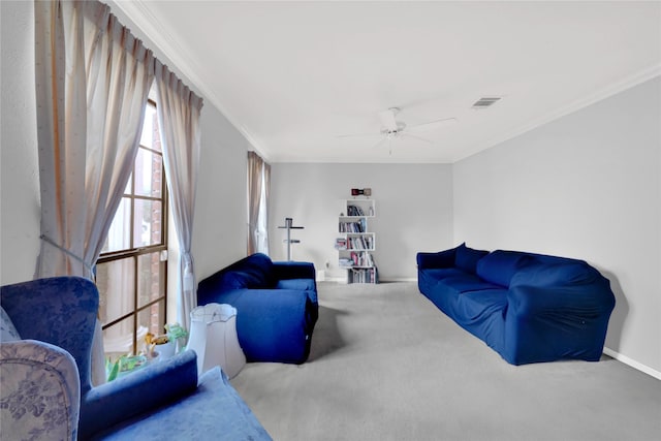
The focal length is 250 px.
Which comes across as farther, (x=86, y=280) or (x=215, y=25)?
(x=215, y=25)

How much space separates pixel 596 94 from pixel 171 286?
170 inches

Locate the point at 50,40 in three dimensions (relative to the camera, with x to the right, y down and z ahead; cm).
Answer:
(-112, -72, 102)

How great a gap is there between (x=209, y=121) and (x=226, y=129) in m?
0.41

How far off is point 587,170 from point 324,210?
3.81m

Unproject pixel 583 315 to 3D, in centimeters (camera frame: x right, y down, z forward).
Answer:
(215, 81, 217)

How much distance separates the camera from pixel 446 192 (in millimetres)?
5324

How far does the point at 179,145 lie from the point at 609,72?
3.58 meters

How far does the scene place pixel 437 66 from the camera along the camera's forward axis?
206cm

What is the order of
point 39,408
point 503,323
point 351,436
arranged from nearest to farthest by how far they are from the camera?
point 39,408 → point 351,436 → point 503,323

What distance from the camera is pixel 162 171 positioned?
6.88ft

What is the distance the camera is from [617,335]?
230 centimetres

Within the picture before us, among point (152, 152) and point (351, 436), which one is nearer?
point (351, 436)

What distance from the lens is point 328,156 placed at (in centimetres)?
505

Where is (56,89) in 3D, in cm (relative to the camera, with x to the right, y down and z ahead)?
(-110, -53, 102)

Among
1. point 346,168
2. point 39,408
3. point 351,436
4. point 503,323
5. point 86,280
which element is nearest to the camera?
point 39,408

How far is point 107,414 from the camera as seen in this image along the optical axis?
954mm

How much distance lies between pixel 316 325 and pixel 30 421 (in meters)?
2.57

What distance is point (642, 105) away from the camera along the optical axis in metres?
2.17

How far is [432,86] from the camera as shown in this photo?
236 centimetres

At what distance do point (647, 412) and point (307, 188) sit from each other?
477 centimetres

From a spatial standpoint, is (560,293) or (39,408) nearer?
(39,408)

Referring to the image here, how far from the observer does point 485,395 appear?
70.6 inches
